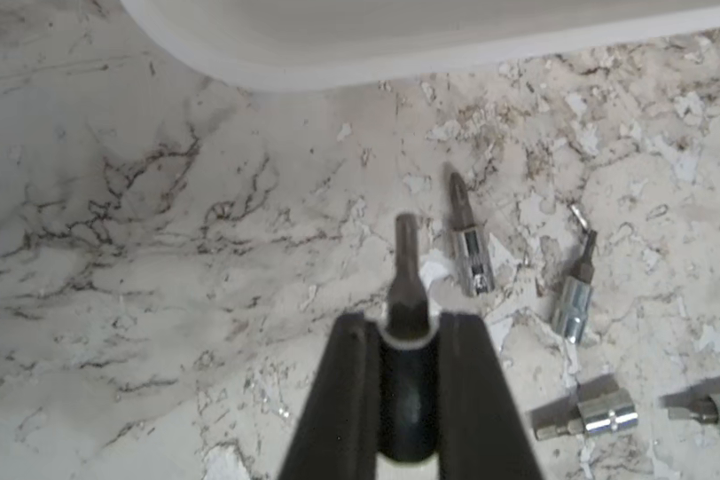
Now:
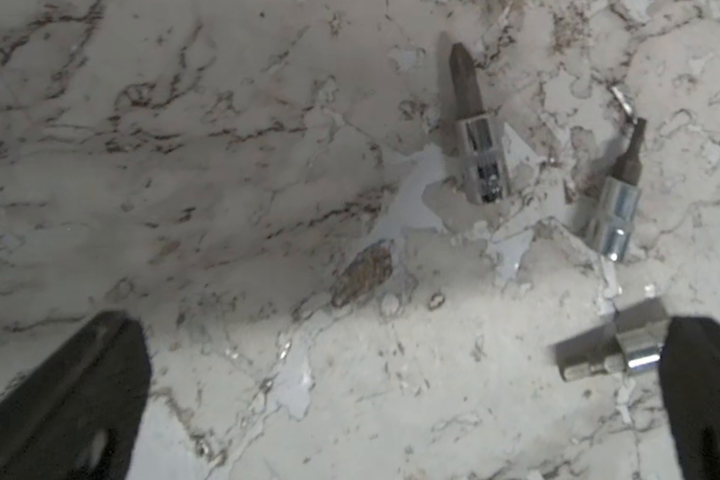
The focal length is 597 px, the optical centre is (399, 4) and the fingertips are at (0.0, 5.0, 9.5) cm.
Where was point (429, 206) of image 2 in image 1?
[433, 297]
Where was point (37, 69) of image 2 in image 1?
[151, 191]
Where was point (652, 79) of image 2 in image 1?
[601, 199]
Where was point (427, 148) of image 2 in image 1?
[431, 252]
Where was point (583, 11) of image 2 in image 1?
[548, 147]
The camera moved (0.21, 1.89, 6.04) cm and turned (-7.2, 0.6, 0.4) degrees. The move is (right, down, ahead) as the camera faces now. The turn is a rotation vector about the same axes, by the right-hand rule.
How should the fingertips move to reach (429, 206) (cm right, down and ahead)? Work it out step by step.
Match in image 1: (433, 297)
Lens distortion: small
With the camera's turn undone = (433, 297) rotated by (7.2, -0.6, -0.4) degrees = (427, 209)
Parallax in y = 209 - 206 = 3 px, too small to triangulate
Depth by eye ≈ 15.3 cm
Right of the camera ≈ 0.8 cm
Down from the camera ≈ 4.8 cm
Offset = (right, down, depth) - fingertips = (0.8, 4.8, 15.3) - (0.0, 5.0, 9.5) = (0.8, -0.2, 5.8) cm
Between the fingers? no
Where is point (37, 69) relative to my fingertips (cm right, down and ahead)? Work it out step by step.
Match in image 1: (151, 191)
Lens distortion: small
With the camera's turn undone = (151, 191) rotated by (7.2, -0.6, -0.4) degrees = (152, 114)
Parallax in x = 152 - 37 = 115 px
Pixels from centre = 152 - 399 = -247 px
Depth = (focal length × move right - pixels from centre × move ahead) / parallax = (597 × 0.21 - (-247) × 6.04) / 115 = (125.37 - (-1491.88)) / 115 = 1617.25 / 115 = 14.1 cm
Right of the camera = (x - centre x) × depth / focal length = (37 - 399) × 14.1 / 597 = -8.5 cm
Down from the camera = (y - centre y) × depth / focal length = (69 - 4) × 14.1 / 597 = 1.5 cm
Offset = (right, down, depth) - fingertips = (-8.5, 1.5, 14.1) - (0.0, 5.0, 9.5) = (-8.5, -3.5, 4.6) cm
Between the fingers? no
